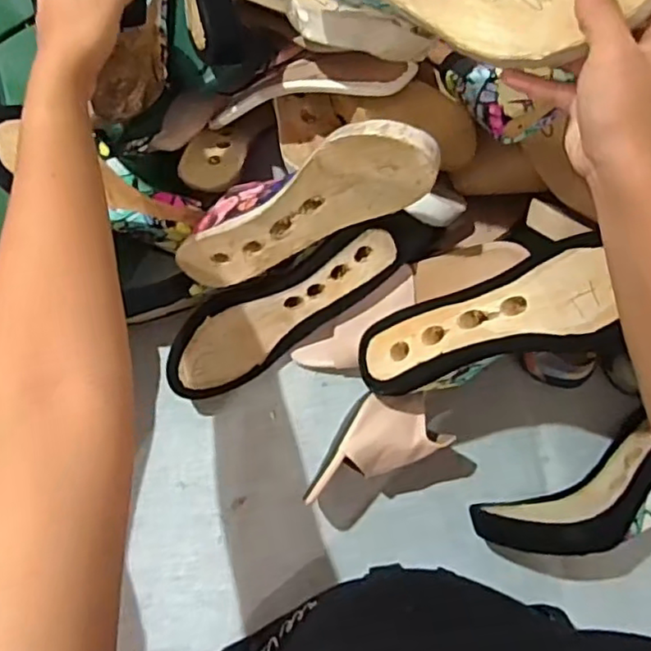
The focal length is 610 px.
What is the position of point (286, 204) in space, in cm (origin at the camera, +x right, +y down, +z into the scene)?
(-3.3, -10.1, 48.9)

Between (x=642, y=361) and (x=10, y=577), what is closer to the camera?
(x=10, y=577)

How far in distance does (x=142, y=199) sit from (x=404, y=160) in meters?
0.23

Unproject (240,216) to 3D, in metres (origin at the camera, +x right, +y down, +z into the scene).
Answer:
(-0.070, -0.092, 0.491)

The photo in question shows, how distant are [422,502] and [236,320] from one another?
232 millimetres

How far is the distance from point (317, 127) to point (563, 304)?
28.7cm

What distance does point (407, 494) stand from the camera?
1.894 ft

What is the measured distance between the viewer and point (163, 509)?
1.883ft

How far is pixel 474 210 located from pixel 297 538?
34.7 cm

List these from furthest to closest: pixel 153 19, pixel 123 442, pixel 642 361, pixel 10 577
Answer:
pixel 153 19 > pixel 642 361 > pixel 123 442 > pixel 10 577

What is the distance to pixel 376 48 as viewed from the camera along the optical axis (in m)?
0.43

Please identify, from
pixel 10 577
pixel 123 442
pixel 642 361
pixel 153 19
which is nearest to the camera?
pixel 10 577

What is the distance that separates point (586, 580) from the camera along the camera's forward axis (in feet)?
1.84

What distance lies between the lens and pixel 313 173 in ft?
1.54

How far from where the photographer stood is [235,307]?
1.827 ft

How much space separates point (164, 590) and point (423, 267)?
1.178ft

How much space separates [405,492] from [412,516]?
0.066 feet

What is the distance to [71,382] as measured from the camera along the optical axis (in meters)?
0.29

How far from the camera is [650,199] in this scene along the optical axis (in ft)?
1.03

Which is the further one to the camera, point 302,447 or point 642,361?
point 302,447

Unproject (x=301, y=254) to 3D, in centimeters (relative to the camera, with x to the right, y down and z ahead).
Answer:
(-2.2, -6.6, 53.2)

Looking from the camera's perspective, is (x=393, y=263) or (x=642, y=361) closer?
(x=642, y=361)

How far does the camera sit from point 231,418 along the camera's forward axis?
596 millimetres
